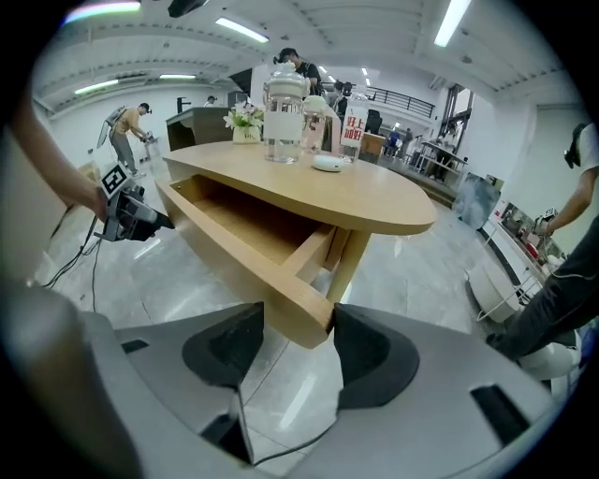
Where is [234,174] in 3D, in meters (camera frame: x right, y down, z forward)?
(-0.094, -0.089, 0.183)

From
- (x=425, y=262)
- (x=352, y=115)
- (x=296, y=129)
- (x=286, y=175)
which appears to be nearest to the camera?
(x=286, y=175)

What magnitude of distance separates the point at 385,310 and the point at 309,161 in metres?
0.61

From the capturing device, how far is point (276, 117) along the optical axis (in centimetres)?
21.4

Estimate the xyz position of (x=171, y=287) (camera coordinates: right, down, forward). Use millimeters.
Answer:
(-541, 216, 455)

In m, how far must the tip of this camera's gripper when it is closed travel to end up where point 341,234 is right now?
0.13

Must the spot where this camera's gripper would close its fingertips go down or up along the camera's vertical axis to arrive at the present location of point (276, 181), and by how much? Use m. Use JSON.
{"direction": "up", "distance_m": 0.124}

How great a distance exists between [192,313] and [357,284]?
67.7 cm

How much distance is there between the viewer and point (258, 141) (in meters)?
0.58

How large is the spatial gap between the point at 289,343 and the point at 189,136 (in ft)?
7.71

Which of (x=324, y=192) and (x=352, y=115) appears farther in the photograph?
(x=352, y=115)

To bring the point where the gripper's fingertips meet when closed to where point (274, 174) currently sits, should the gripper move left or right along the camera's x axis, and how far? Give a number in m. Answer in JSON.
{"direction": "left", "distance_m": 0.030}

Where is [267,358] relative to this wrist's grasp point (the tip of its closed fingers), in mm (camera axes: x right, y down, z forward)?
(-92, 316, 236)

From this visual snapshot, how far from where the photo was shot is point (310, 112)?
1.152ft

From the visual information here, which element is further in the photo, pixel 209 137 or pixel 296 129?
pixel 209 137

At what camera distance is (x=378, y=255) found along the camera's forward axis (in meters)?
0.74

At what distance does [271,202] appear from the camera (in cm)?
15.4

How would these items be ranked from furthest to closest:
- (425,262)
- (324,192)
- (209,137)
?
1. (209,137)
2. (425,262)
3. (324,192)

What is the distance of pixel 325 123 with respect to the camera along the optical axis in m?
0.38

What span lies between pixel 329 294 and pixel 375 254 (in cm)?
59.2

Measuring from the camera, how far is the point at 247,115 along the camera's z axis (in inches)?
17.37

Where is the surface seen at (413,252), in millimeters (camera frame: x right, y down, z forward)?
(760, 105, 801)

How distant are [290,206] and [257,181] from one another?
6.1 centimetres

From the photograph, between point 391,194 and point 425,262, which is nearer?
point 391,194

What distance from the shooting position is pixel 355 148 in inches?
13.54

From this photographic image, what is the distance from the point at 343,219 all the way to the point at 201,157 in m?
0.38

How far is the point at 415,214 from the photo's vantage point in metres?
0.15
